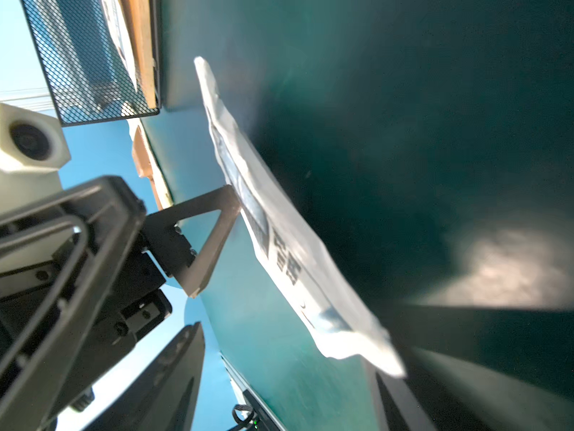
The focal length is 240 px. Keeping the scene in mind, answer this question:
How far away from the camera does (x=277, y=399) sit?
0.875 ft

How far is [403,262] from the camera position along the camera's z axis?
7.8cm

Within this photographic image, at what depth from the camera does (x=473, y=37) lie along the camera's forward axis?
0.048 meters

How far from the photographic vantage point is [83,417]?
50.2cm

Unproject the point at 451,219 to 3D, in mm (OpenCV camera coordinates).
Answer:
(42, 1, 63)

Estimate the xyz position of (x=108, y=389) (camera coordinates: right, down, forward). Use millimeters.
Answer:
(-389, 351, 524)

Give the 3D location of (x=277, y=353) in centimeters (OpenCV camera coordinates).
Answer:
(-0.8, 11.3, 21.7)

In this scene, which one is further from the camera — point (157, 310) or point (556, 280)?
point (157, 310)

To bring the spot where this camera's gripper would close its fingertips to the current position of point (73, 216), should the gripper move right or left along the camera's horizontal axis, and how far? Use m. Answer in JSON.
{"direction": "left", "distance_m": 0.064}

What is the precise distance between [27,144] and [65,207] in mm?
99

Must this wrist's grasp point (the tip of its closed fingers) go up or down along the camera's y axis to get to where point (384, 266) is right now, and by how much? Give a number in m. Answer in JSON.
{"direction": "up", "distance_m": 0.031}

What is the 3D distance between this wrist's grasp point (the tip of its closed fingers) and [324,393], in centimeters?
8.9

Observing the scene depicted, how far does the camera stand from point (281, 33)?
8.6 centimetres

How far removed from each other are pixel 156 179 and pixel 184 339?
43.7 cm

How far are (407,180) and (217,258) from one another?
5.30 inches

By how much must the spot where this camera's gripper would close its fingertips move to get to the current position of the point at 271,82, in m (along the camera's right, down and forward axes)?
(-0.008, -0.099, 0.003)

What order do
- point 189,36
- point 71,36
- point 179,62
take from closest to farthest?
point 189,36, point 179,62, point 71,36

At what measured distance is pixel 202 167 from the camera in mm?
226

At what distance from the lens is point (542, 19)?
1.60 inches

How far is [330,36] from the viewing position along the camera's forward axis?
7.1 centimetres

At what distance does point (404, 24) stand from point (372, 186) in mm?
40

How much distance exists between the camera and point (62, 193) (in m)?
0.068

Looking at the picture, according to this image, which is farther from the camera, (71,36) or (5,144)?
(71,36)

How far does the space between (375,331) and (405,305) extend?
0.014 m

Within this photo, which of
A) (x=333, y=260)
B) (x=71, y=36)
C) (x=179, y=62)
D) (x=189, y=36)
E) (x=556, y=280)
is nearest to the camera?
(x=556, y=280)

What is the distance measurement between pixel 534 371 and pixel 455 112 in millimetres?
59

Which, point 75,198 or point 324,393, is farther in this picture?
point 324,393
